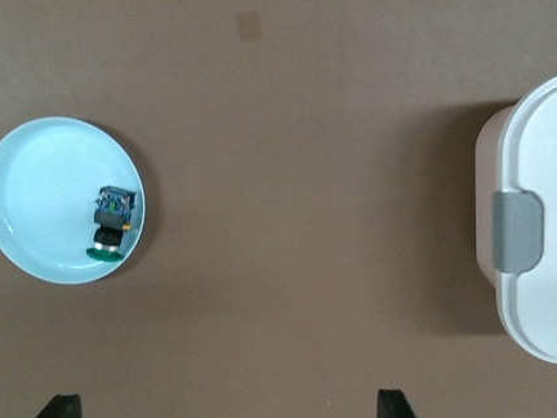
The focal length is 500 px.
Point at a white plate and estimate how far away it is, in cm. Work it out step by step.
Location: (47, 170)
Edges: (63, 118), (63, 283)
Size in the image = 283 - 118 = 165 px
Actual size ≈ 18.4 cm
Depth = focal length × actual size / size in the image = 500 × 18.4 / 165 = 55.8 cm
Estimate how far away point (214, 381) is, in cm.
58.9
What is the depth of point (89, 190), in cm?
55.7
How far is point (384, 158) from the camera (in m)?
0.53
